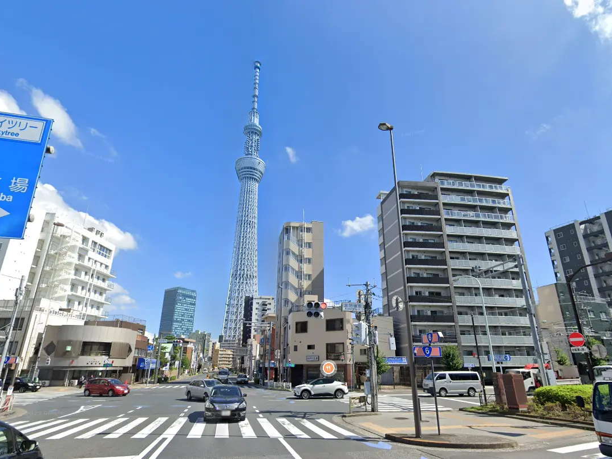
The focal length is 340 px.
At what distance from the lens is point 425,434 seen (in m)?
12.0

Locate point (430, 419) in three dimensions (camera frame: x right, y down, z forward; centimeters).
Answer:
(568, 869, 1567)

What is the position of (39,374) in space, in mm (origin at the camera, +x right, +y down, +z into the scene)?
(-33880, 18445, 43594)

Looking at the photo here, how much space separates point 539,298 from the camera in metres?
65.1

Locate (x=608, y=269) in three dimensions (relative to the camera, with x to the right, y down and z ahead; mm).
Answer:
(55582, 7341, 63214)

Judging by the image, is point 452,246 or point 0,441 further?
point 452,246

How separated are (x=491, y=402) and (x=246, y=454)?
1728cm

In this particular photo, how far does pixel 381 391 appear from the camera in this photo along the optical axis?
3746cm

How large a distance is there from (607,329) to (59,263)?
9357cm

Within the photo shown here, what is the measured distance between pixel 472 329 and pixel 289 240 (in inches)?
1285

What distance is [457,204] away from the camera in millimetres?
58352

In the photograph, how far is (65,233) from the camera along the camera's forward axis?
2299 inches

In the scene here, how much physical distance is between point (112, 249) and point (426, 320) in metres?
60.3

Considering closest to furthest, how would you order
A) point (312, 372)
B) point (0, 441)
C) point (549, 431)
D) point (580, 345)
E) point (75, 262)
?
1. point (0, 441)
2. point (549, 431)
3. point (580, 345)
4. point (312, 372)
5. point (75, 262)

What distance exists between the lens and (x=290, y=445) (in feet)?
34.8

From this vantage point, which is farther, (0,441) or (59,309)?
(59,309)

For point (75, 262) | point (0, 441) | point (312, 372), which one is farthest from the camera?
point (75, 262)

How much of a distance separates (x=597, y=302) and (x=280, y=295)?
182 feet

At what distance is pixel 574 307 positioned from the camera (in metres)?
16.6

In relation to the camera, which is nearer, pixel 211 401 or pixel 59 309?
pixel 211 401

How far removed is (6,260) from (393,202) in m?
59.2

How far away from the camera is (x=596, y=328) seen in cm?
5757

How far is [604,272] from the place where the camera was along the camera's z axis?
63.1m
